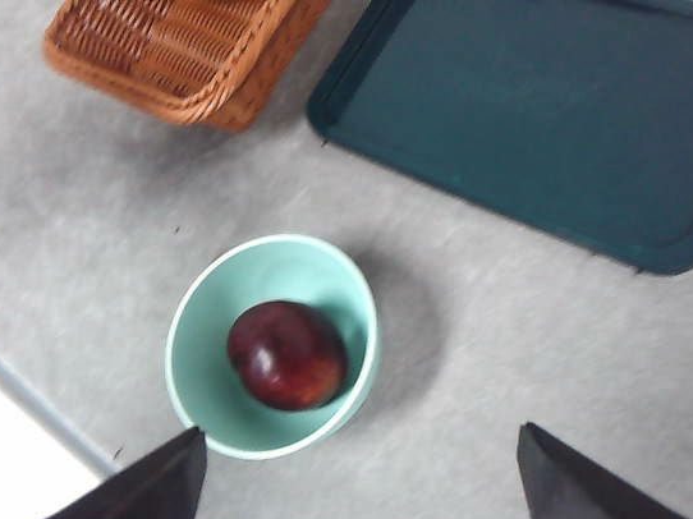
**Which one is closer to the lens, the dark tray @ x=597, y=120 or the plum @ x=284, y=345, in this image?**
the plum

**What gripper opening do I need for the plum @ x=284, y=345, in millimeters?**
56 mm

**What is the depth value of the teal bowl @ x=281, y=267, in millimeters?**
316 mm

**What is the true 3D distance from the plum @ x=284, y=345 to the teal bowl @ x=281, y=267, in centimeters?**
5.1 cm

